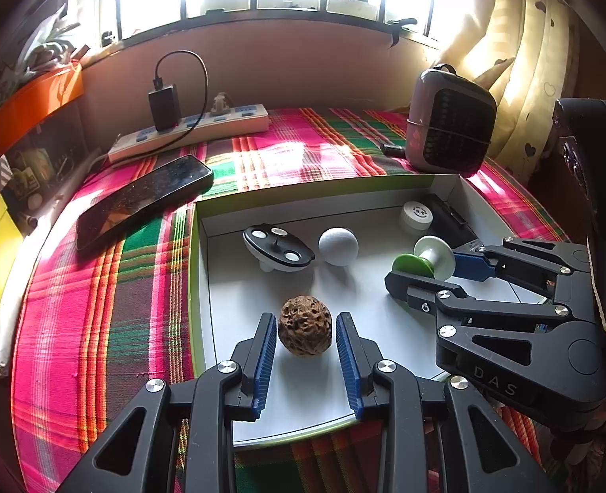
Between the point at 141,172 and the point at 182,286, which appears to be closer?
the point at 182,286

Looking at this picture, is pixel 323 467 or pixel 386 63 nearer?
pixel 323 467

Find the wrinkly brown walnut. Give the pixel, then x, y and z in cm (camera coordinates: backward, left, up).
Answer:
(305,326), at (-10.7, -0.1, -3.6)

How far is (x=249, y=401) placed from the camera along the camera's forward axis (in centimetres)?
6.4

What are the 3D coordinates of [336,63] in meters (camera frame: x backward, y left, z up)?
(-0.406, -0.070, 0.386)

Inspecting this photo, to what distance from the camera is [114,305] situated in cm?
13.5

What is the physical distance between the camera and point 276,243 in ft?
0.49

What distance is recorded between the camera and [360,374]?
0.07m

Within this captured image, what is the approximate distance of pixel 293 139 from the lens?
31.0cm

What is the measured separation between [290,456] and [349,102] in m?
0.59

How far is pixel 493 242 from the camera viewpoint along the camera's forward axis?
0.567 feet

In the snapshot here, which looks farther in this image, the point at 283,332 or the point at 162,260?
the point at 162,260

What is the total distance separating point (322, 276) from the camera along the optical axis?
0.16 m

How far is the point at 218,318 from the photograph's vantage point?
5.26 inches

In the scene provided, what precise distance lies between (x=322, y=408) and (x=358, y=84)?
0.57 m

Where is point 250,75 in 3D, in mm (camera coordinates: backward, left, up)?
(-389, 104, 339)

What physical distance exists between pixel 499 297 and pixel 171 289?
252mm

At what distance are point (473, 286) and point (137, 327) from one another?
24.6 centimetres
